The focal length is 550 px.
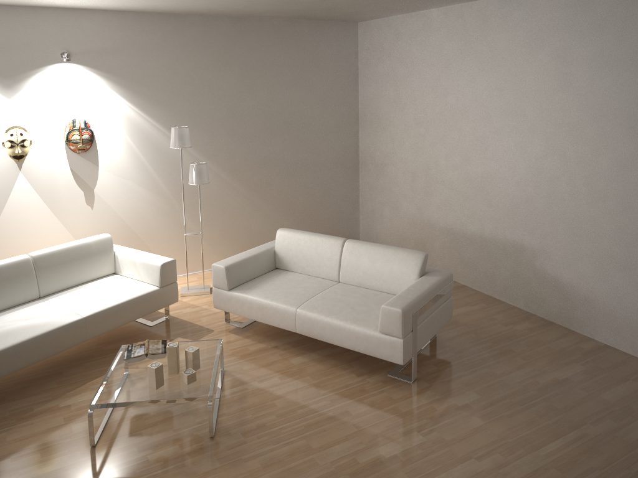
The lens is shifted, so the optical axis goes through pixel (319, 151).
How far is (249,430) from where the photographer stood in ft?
10.7

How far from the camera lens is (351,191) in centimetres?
698

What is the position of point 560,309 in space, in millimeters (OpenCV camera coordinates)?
(2029, 1328, 4586)

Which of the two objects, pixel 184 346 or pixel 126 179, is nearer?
pixel 184 346

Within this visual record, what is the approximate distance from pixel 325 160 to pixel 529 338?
3181 mm

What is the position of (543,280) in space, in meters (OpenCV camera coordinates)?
(1.94, 1.11, 4.71)

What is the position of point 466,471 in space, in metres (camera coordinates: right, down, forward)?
(0.78, 1.70, 2.89)

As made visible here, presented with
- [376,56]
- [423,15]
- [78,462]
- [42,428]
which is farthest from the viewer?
[376,56]

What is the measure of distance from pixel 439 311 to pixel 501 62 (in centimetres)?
229

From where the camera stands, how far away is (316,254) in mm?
4714

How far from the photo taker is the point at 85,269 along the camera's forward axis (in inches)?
184

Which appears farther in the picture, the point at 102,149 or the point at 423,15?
the point at 423,15

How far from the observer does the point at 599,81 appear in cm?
414

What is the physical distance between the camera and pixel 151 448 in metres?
3.12

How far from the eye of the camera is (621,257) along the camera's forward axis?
161 inches

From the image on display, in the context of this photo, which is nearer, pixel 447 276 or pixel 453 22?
pixel 447 276

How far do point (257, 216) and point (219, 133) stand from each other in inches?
42.4

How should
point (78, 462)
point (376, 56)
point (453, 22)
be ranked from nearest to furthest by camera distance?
point (78, 462), point (453, 22), point (376, 56)

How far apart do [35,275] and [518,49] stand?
443 cm

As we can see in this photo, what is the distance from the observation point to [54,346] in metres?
3.83

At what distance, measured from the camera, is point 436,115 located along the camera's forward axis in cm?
570

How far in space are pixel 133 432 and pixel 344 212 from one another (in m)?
4.07

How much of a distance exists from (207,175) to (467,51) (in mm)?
2789
